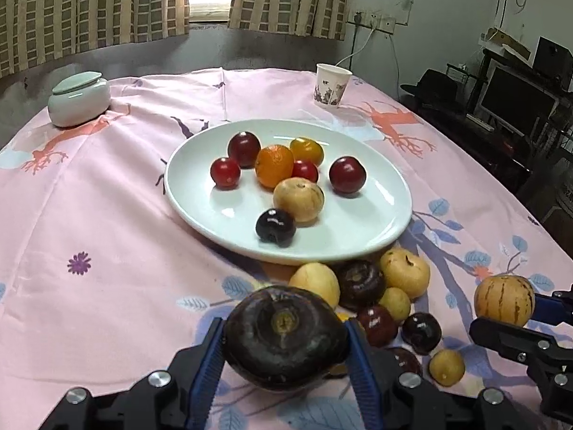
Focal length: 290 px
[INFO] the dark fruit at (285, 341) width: 0.045 m
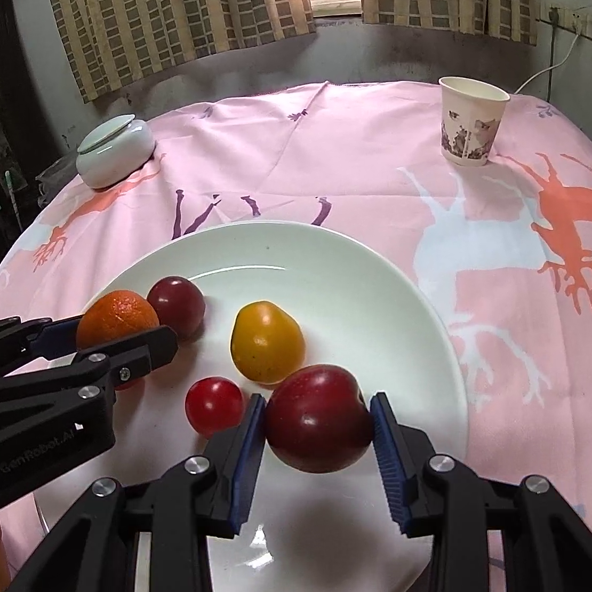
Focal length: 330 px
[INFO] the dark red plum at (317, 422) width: 0.037 m
